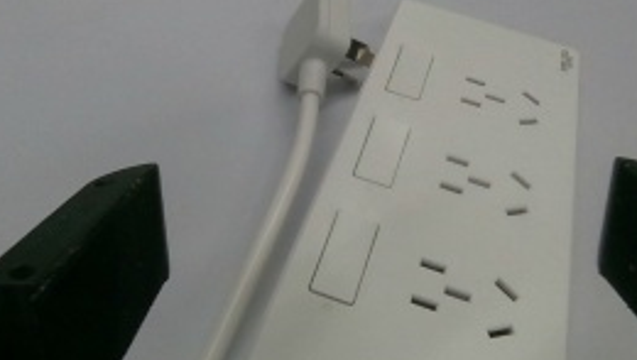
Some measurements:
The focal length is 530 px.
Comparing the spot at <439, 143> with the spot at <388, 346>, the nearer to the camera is the spot at <388, 346>.
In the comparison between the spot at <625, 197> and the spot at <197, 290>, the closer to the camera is the spot at <625, 197>.
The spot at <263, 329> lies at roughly fifteen centimetres from the camera.
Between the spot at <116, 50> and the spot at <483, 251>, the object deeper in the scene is the spot at <116, 50>.
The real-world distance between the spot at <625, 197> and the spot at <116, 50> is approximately twenty-two centimetres.
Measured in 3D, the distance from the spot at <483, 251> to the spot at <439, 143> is four centimetres.
